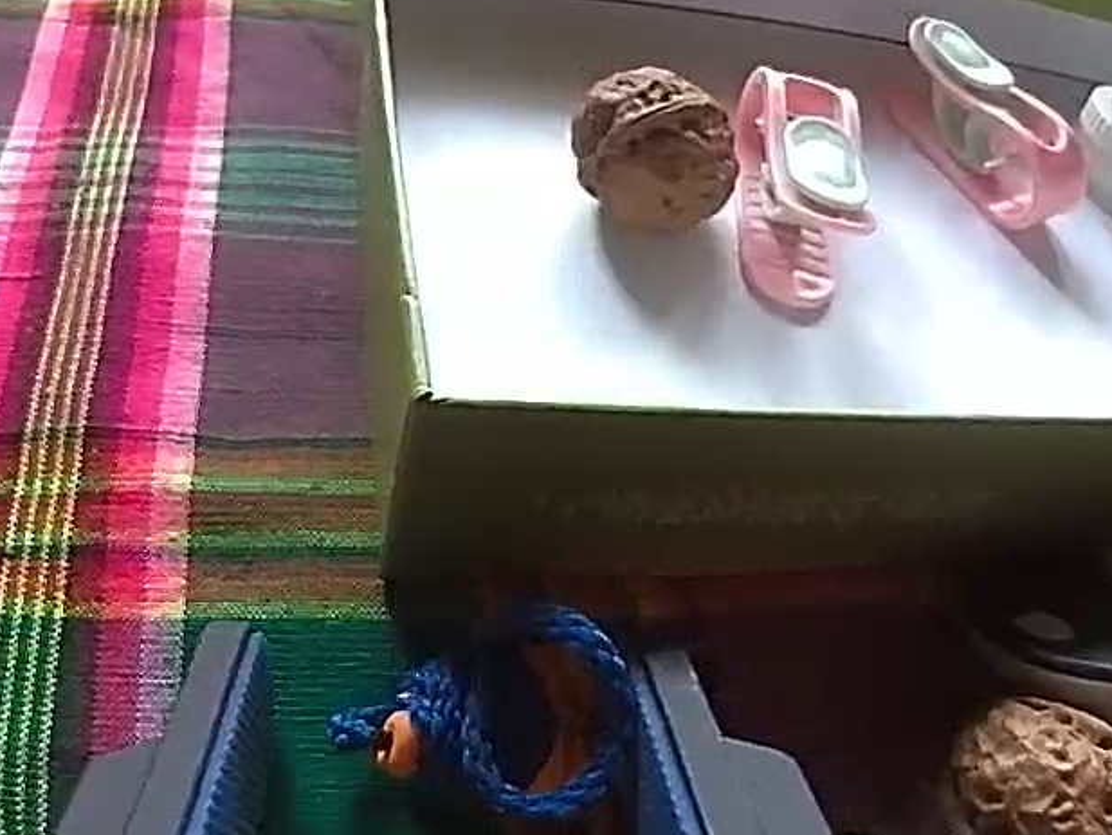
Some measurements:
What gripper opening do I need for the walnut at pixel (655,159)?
~2.6cm
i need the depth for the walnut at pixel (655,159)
~17.0cm
